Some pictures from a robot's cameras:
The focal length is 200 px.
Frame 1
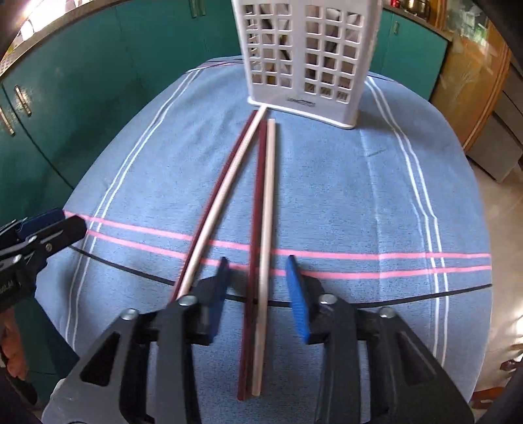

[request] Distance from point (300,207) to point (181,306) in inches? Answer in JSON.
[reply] {"value_in": 4.3}
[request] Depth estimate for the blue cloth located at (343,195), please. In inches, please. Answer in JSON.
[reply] {"value_in": 6.0}
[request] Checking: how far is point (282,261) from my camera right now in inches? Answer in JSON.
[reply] {"value_in": 5.1}
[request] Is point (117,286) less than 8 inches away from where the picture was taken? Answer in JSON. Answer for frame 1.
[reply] {"value": true}
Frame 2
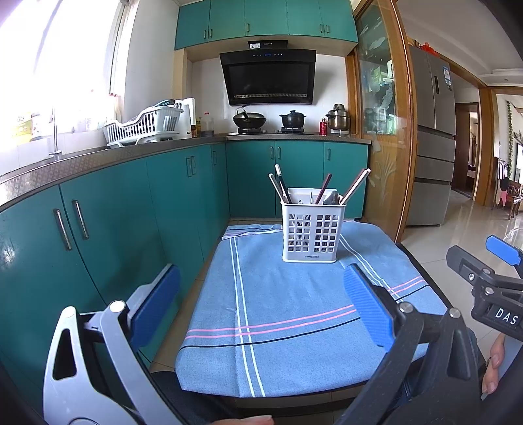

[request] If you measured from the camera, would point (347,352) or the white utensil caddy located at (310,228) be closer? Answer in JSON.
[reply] {"value": "point (347,352)"}
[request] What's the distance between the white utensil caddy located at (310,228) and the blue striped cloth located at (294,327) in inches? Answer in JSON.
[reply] {"value_in": 8.6}
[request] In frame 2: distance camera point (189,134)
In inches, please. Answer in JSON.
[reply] {"value_in": 43.7}
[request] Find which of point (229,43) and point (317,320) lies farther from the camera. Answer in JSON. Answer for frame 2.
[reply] {"value": "point (229,43)"}
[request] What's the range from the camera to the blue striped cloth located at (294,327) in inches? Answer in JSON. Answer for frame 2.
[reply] {"value_in": 11.6}
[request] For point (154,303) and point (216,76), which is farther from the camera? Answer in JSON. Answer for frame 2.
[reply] {"value": "point (216,76)"}
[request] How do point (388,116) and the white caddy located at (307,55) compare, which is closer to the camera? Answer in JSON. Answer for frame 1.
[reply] {"value": "white caddy located at (307,55)"}
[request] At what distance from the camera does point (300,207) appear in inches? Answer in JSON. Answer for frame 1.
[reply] {"value_in": 5.9}
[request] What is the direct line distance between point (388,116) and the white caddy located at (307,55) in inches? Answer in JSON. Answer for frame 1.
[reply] {"value_in": 5.7}
